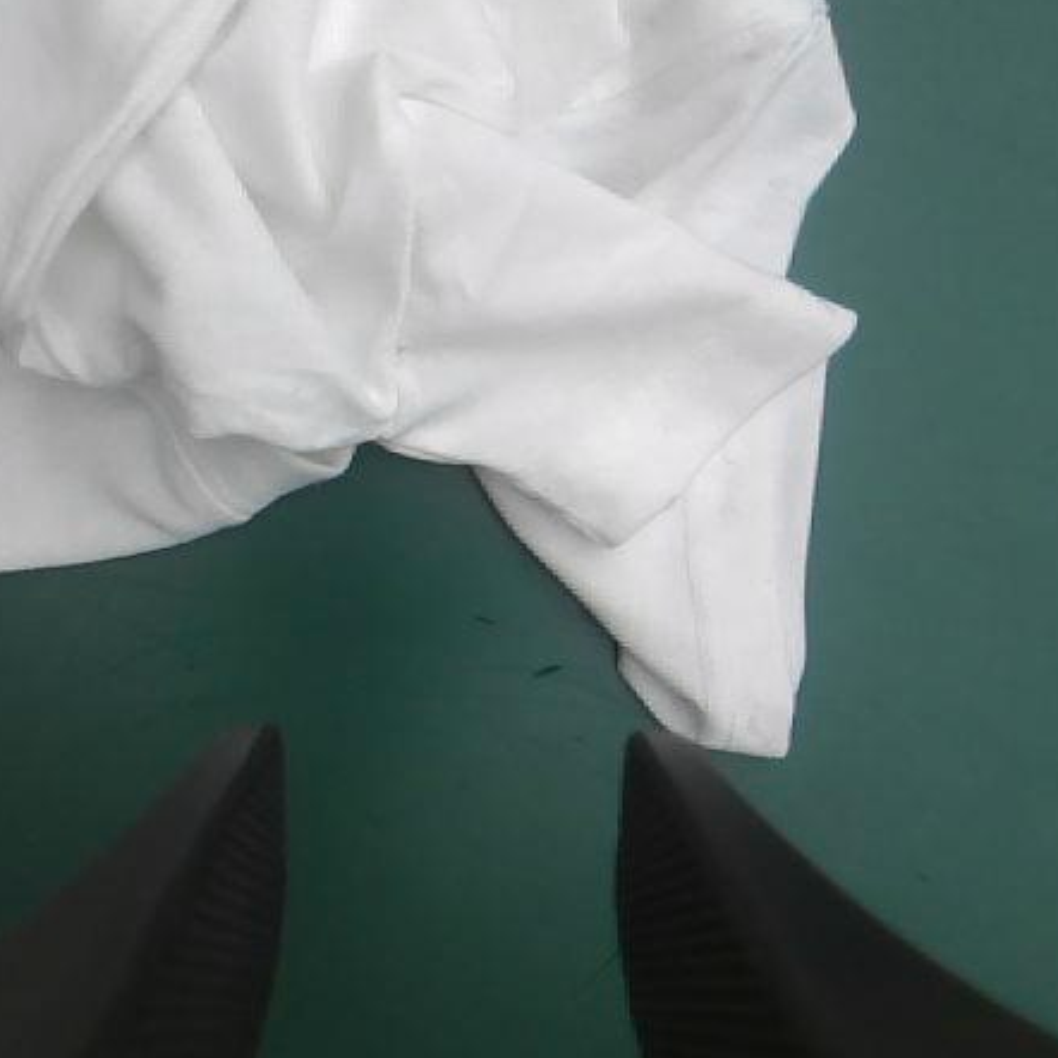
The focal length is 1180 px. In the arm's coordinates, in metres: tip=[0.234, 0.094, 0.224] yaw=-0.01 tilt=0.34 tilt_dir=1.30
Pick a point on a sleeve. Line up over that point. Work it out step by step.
Sleeve: pixel (709, 534)
Going straight down, the gripper lands at: (384, 627)
Offset right in the image ≈ 0.073 m
Offset up in the image ≈ 0.023 m
Image right, in the arm's axes = (cos(yaw), sin(yaw)) = (cos(-0.01), sin(-0.01)) = (1.000, -0.010)
Image up, in the arm's axes = (-sin(yaw), cos(yaw)) = (0.010, 1.000)
Move = offset right * image right + offset up * image up = 0.073 * (1.000, -0.010) + 0.023 * (0.010, 1.000) = (0.073, 0.022) m
New position = tip + move = (0.234, 0.094) + (0.073, 0.022) = (0.307, 0.116) m
Distance to move = sqrt(0.073^2 + 0.022^2) = 0.076 m
Lined up already (within 0.02 m)? 0.076 >= 0.02, so no
